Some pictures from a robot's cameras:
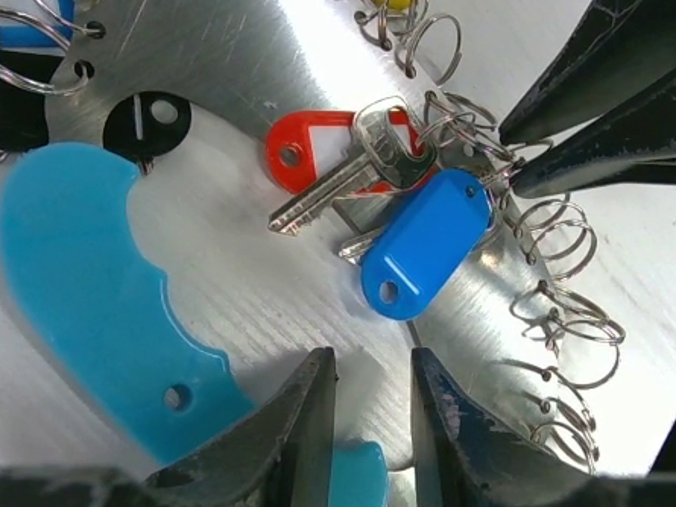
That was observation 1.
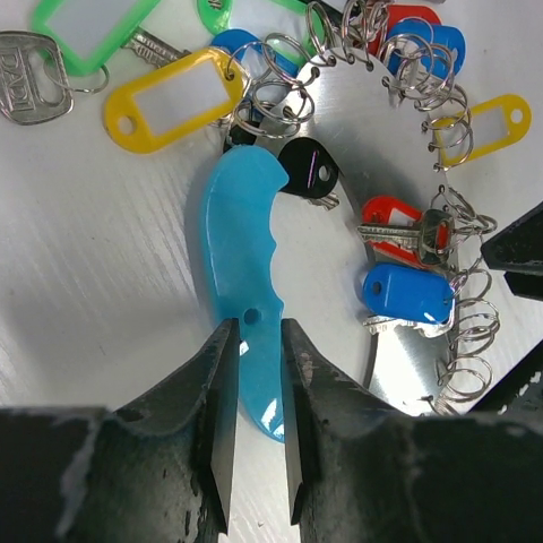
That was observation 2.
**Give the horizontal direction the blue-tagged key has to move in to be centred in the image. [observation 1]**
left

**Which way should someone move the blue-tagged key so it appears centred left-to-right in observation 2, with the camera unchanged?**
left

